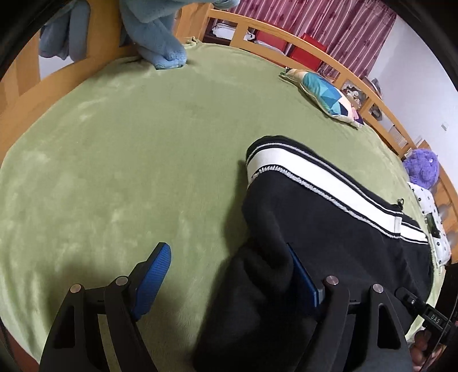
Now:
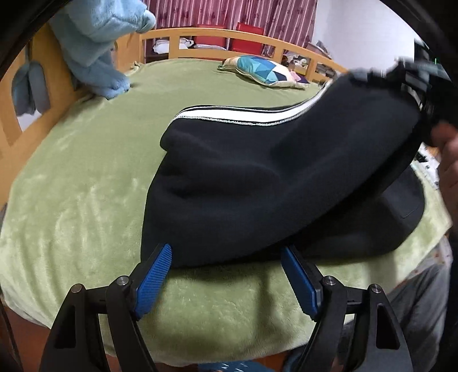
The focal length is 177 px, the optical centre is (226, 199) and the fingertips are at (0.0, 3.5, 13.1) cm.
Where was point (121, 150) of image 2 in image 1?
[162, 152]
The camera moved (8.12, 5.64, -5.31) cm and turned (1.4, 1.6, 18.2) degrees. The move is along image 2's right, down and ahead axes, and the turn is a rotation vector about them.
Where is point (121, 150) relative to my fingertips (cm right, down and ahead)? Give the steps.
Same point in image 1: (162, 152)
Lens distortion: too large to triangulate
Depth ≈ 22.4 cm
Right of the camera ≈ -15.7 cm
Down from the camera ≈ -7.3 cm
Offset = (right, down, depth) − fingertips = (-15.7, -7.3, 22.4) − (0.0, 3.5, 13.1) = (-15.7, -10.8, 9.3) cm
Between the fingers? no
